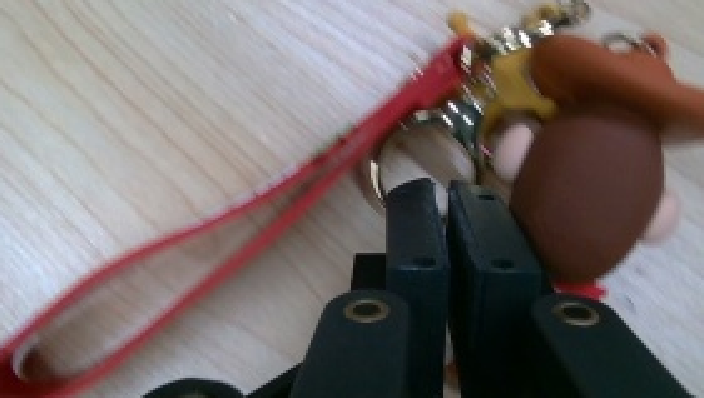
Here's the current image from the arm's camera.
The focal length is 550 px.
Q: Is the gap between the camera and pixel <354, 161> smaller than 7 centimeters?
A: No
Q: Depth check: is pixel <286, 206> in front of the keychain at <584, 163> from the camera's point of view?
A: No
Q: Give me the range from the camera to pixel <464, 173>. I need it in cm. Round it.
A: Around 11 centimeters
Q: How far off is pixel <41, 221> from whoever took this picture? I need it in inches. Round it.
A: Around 5 inches
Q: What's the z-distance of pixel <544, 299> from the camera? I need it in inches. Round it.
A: Around 3 inches
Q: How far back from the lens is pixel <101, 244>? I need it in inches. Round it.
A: Around 4 inches
